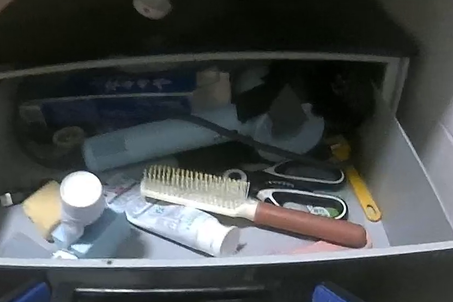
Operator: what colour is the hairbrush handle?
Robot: The hairbrush handle is reddish-brown.
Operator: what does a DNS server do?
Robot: It translates domain names into IP addresses so computers can find each other on a network.
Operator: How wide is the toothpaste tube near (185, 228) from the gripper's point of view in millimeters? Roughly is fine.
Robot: 32
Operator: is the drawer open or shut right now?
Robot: It's open.
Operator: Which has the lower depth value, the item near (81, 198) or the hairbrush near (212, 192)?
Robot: item near (81, 198)
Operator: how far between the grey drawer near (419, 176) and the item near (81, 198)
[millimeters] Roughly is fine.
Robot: 258
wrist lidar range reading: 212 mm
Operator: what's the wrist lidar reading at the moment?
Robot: The wrist lidar reads 212 mm.
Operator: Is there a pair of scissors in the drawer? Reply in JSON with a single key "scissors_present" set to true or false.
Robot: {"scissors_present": true}
